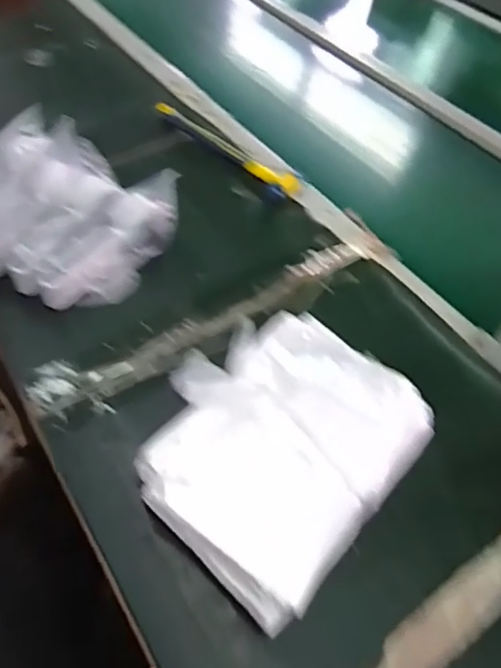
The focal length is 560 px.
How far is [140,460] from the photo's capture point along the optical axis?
45.5 cm

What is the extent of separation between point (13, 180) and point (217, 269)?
25.3 centimetres

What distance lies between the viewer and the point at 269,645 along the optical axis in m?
0.425

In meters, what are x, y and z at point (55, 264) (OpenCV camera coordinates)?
(-0.201, -0.071, 0.548)

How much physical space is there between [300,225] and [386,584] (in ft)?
1.306

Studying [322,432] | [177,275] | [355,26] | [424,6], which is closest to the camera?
[322,432]

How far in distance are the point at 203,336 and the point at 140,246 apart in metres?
0.127

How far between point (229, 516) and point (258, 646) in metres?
0.089

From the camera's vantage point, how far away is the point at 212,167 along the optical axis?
0.735 meters

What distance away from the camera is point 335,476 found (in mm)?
461

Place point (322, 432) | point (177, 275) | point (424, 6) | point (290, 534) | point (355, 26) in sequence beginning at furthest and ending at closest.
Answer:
point (355, 26)
point (424, 6)
point (177, 275)
point (322, 432)
point (290, 534)

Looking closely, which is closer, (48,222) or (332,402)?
(332,402)

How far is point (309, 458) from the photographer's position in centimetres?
46.2

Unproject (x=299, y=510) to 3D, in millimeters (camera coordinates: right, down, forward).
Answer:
(34, 130, 442)

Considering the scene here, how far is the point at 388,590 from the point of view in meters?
0.463

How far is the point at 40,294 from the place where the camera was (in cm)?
55.5

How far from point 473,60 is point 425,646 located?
1.494 meters

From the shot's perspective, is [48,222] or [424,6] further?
[424,6]

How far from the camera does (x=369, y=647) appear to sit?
1.432 feet

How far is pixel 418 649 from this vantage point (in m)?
0.440

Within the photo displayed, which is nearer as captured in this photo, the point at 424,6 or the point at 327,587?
the point at 327,587

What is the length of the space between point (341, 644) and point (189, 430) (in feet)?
0.604

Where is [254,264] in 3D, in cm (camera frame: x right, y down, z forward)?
(0.2, -8.2, 64.3)
